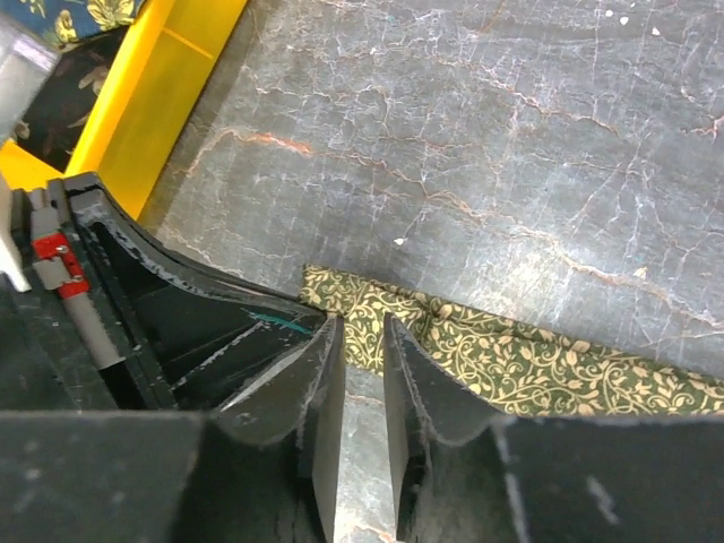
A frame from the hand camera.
* **the spot at pixel (465,339) depth:** 20.7 cm.
* **real distance the spot at pixel (2,378) to the spot at pixel (312,365):** 11.4 cm.
* **depth of the spot at pixel (448,71):** 23.7 cm.
* **range the spot at pixel (465,339) to the spot at pixel (398,36):** 16.1 cm.
* **the spot at pixel (448,71) / the spot at pixel (583,218) distance:** 9.8 cm.
